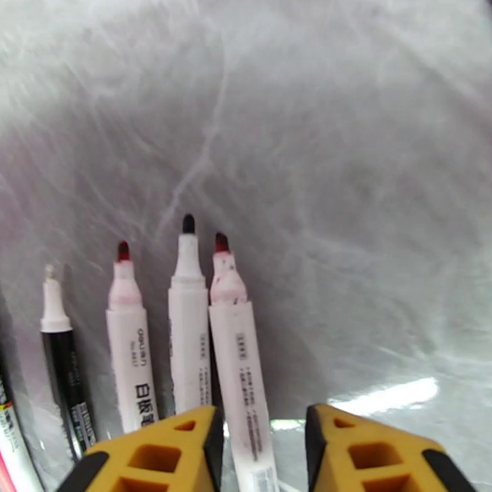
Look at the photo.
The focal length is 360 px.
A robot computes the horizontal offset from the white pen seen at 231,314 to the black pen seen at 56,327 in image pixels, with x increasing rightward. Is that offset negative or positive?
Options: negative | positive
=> negative
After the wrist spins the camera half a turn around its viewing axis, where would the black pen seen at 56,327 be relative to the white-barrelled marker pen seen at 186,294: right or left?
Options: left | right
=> right
